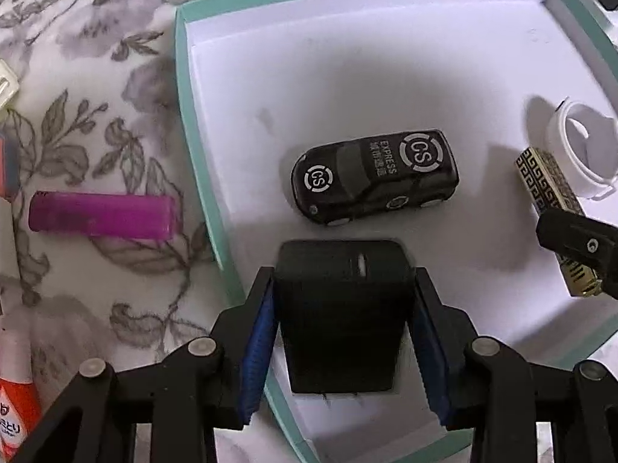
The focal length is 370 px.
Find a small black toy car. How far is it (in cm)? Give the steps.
Location: (343, 181)
Opposite edges: (292, 192), (453, 159)
Span in the image = sqrt((453 - 292)^2 + (192 - 159)^2) = 164 px
Actual span ≈ 6.9 cm
Distance = focal length * actual span / span in the image = 370 * 6.9 / 164 = 15.6 cm
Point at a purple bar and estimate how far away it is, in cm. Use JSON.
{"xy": [125, 216], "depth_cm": 14.4}
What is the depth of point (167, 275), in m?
0.147
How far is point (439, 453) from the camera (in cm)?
11.3
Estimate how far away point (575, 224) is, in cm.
12.6
